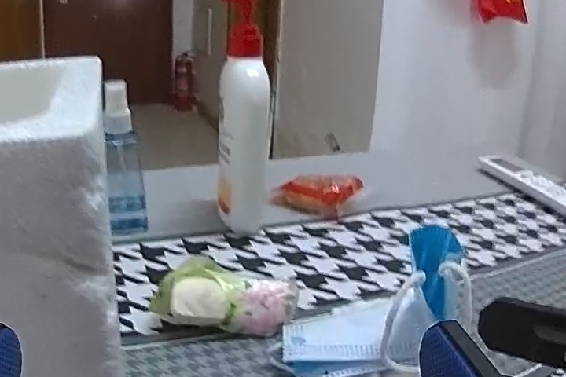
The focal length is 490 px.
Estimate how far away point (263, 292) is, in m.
0.29
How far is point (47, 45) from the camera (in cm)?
356.1
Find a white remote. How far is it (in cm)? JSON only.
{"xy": [510, 170], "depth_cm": 52.6}
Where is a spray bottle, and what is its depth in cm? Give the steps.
Pixel: (244, 78)
Edge pixels: (220, 112), (270, 113)
Size in pixels = √((270 - 220)² + (113 - 112)²) = 50 px
Physical size ≈ 4.0 cm
Depth = focal length · physical size / size in pixels = 490 · 4.0 / 50 = 39.2 cm
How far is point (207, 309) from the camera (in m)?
0.28
